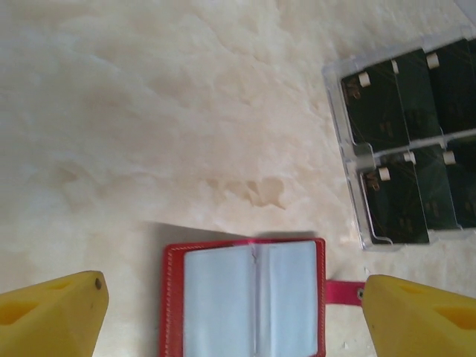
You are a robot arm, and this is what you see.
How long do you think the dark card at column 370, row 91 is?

83 millimeters.

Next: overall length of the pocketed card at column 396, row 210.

82 millimeters.

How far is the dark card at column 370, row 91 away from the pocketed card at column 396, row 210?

122 millimeters.

